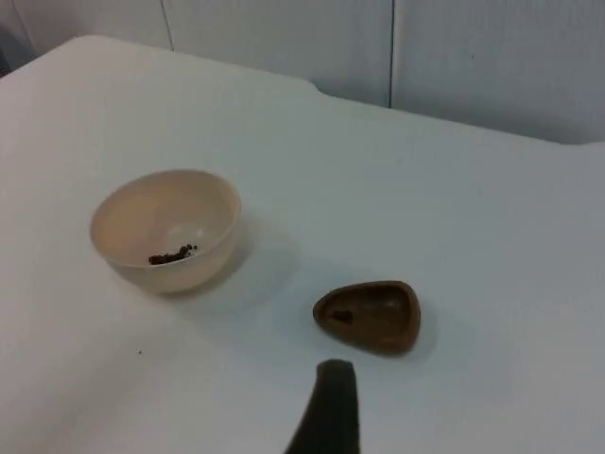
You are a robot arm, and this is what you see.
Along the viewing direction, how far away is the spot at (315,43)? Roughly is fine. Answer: It's 84cm away.
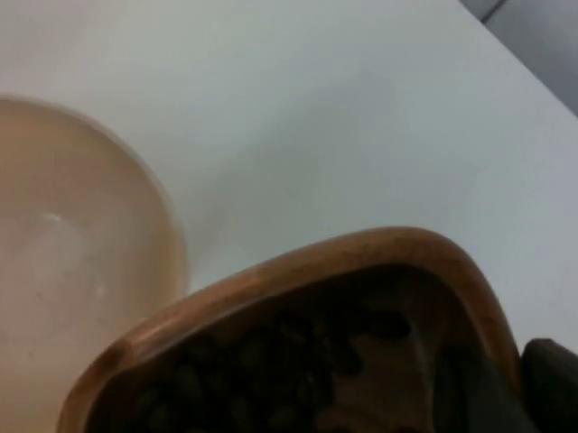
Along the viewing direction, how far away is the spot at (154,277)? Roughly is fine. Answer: It's 36cm away.
